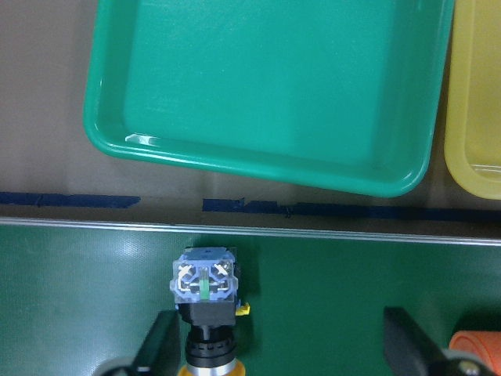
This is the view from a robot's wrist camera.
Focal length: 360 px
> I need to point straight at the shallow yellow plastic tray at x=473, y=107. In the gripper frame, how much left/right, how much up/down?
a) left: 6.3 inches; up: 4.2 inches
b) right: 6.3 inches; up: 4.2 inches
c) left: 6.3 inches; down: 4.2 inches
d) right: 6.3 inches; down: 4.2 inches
b)
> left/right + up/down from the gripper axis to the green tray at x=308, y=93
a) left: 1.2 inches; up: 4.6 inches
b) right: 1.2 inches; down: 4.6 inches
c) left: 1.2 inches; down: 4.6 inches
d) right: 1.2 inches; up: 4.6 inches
d)
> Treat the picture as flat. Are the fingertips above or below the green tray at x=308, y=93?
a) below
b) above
a)
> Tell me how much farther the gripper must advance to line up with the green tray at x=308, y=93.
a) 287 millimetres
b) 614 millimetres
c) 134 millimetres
c)
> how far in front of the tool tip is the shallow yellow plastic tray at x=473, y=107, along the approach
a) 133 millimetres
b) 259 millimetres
a)
